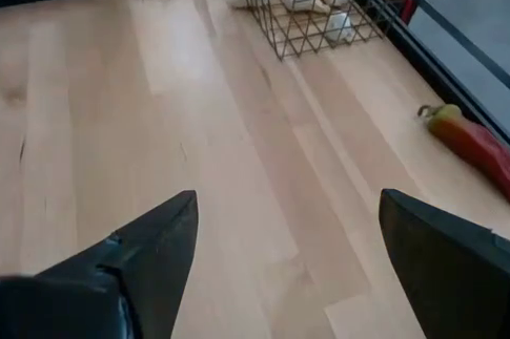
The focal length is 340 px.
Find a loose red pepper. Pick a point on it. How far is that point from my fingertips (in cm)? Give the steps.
Where the fingertips would meet: at (287, 208), depth ≈ 10.9 cm
Loose red pepper: at (481, 150), depth ≈ 34.1 cm
Forward = object depth − fingertip depth = 34.1 − 10.9 = 23.2 cm
Right of the fingertips ≈ 21.8 cm
Down from the fingertips ≈ -1.8 cm
Distance = √(forward² + right² + down²) = √(23.2² + 21.8² + (-1.8)²) = 31.9 cm
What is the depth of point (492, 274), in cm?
6.1
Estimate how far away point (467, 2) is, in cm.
201.7
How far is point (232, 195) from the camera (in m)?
0.334
